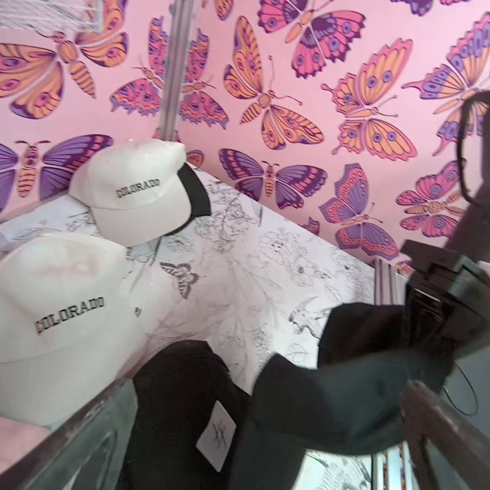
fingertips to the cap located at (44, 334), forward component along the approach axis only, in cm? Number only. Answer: 20.0
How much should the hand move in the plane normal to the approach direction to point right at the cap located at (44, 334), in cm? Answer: left 28.8, then down 17.2
